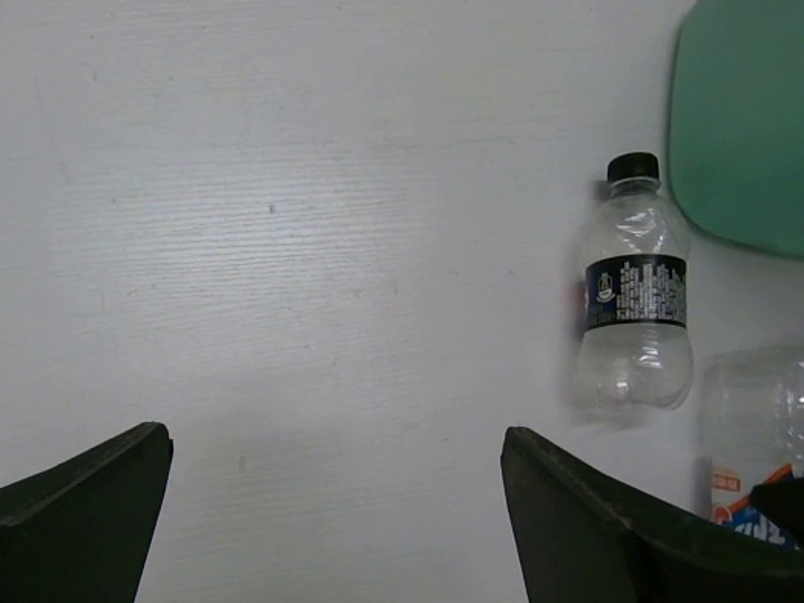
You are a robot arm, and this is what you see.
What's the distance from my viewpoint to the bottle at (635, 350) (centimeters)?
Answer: 34.0cm.
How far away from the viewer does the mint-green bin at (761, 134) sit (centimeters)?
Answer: 33.2cm.
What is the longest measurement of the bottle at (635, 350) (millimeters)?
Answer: 155mm.
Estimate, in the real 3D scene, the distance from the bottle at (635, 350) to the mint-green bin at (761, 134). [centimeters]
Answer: 13.8cm.
